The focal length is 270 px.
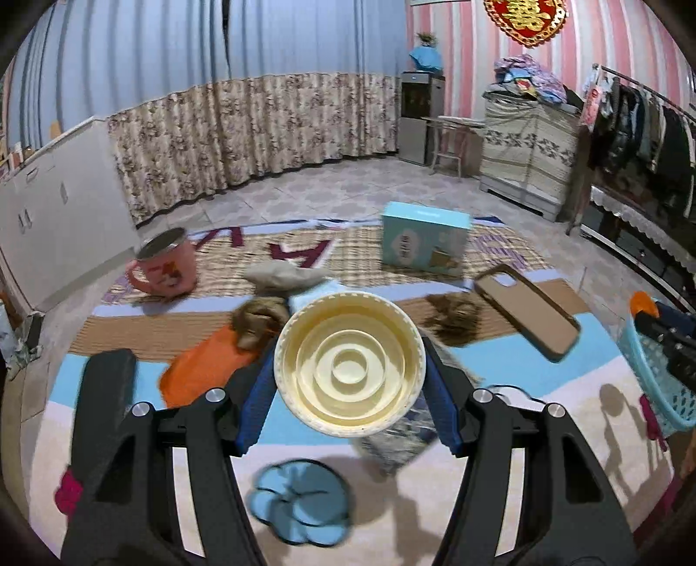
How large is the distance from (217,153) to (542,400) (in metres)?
2.333

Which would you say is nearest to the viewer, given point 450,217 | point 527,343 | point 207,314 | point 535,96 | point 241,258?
point 527,343

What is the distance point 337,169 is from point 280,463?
8.332 ft

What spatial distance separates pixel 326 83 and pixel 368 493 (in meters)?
2.737

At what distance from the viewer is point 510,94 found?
137.3 cm

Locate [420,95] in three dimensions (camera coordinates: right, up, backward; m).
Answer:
(0.742, 1.845, -2.213)

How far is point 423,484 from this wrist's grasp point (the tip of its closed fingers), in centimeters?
11.9

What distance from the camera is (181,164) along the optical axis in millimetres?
1702

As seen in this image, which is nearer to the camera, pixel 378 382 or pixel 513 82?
pixel 378 382

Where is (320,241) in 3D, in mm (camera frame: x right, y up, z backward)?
(-40, 52, -393)

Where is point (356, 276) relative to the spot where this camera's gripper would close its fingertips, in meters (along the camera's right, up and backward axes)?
(0.011, 0.035, -0.196)

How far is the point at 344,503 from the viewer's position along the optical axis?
5.13 inches

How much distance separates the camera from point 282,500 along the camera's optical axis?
0.426ft

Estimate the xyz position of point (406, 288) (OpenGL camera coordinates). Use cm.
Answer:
(6.8, -1.3, -30.7)

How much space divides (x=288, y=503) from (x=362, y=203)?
5.632ft

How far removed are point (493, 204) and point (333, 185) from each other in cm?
125.8

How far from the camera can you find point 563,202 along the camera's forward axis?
150.1 cm

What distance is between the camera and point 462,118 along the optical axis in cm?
205.5

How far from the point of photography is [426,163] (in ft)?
8.414

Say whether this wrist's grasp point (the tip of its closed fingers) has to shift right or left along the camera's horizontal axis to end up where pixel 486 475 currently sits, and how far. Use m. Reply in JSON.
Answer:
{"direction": "right", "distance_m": 0.030}

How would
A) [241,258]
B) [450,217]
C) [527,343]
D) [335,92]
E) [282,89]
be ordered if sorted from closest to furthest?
[527,343], [450,217], [241,258], [282,89], [335,92]

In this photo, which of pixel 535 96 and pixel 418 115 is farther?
pixel 418 115

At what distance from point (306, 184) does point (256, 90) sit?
959mm

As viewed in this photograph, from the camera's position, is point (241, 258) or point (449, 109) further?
point (449, 109)

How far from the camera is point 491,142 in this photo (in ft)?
5.697

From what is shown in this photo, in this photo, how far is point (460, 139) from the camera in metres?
2.230

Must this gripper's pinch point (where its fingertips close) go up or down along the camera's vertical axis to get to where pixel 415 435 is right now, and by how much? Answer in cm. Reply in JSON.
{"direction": "down", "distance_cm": 8.0}
